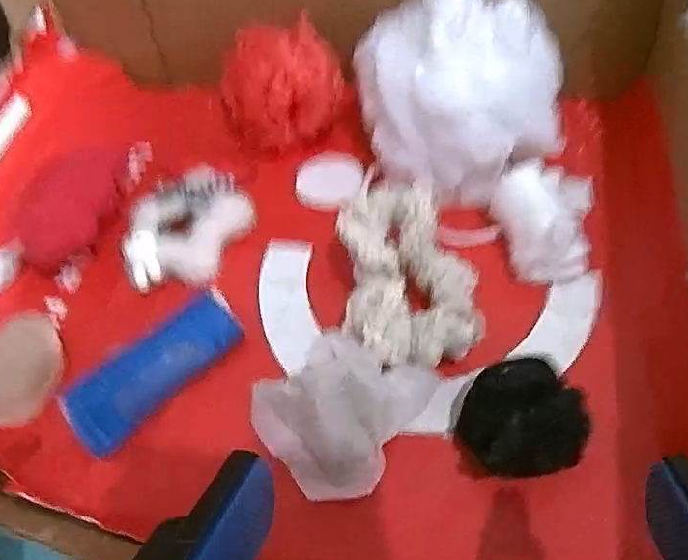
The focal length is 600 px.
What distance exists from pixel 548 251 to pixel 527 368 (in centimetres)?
5.8

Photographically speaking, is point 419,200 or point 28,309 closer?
point 419,200

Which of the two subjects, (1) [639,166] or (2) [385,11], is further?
(2) [385,11]

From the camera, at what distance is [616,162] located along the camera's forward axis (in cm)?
25.8

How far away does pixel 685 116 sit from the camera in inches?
8.00

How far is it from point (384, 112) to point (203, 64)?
0.146m

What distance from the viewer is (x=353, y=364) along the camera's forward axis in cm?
19.2

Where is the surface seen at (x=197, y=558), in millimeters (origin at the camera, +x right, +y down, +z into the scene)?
(-23, 41, 80)

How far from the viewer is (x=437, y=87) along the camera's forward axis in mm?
232

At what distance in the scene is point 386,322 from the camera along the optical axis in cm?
19.6

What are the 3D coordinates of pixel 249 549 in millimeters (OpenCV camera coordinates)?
(-18, 48, 99)

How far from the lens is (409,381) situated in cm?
18.8

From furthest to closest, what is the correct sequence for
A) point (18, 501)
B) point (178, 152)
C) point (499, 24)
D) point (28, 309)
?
1. point (178, 152)
2. point (28, 309)
3. point (499, 24)
4. point (18, 501)

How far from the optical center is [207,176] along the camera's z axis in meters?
0.273

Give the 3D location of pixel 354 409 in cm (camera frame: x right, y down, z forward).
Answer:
(0.3, 4.1, 18.8)

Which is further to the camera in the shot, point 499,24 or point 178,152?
point 178,152

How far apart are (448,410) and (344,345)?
0.044m

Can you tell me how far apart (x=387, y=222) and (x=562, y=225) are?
0.221ft

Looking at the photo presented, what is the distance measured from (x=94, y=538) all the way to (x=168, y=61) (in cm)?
27.4

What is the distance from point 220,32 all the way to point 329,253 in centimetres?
15.9

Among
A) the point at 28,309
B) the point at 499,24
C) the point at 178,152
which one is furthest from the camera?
the point at 178,152

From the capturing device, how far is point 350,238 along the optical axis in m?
0.217

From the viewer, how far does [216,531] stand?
0.087m
